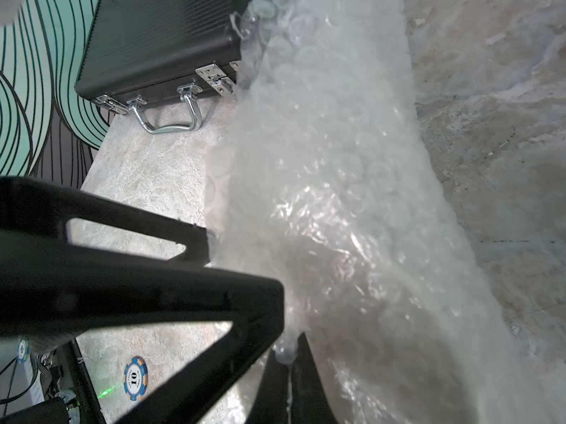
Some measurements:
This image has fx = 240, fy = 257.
Find the depth of the surface at (543, 47). (in inches) No need to be exact. Leave out the unit. 6
From the camera, how far is the surface at (21, 41)? (in inches) No need to be exact. Leave out the unit. 13
What is the depth value of the surface at (479, 141)? (in inches) No need to be exact. Leave out the unit. 6
Which sits further from the lens, the surface at (491, 146) or the surface at (15, 403)? surface at (15, 403)
For the log: distance between the surface at (107, 149) and the surface at (479, 141)? (in inches) No need to be exact. Leave out the unit. 19
